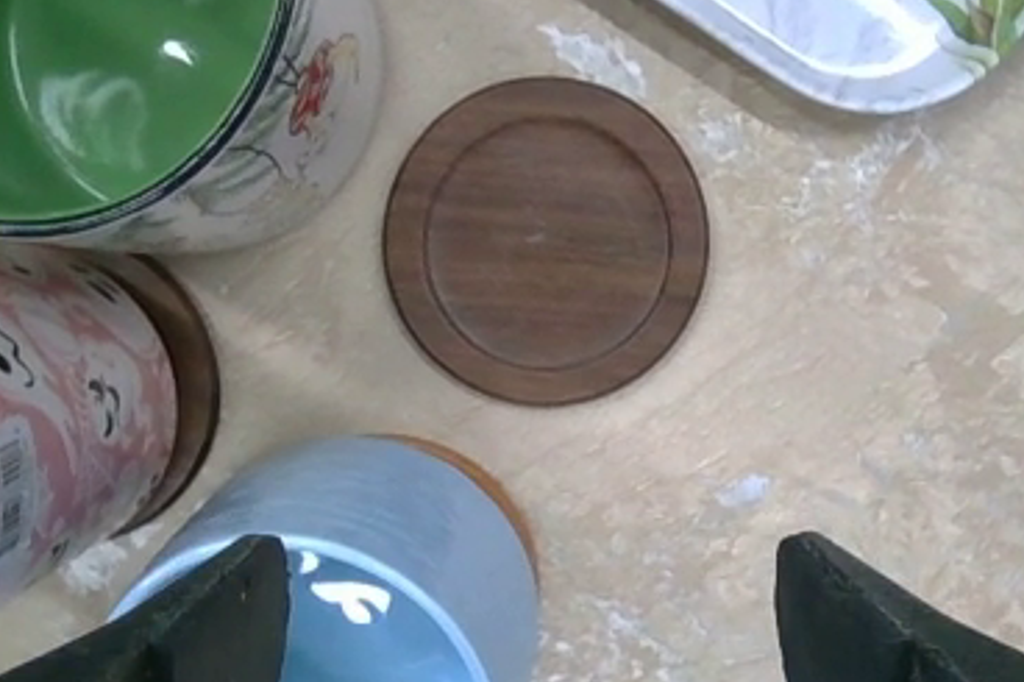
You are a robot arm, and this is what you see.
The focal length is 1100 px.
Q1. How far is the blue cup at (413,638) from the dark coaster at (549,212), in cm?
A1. Close to 12.6 cm.

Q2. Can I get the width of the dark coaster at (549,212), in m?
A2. Something like 0.089 m.

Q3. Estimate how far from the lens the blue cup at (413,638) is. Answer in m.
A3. Around 0.313 m.

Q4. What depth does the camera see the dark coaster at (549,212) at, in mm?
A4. Close to 302 mm.

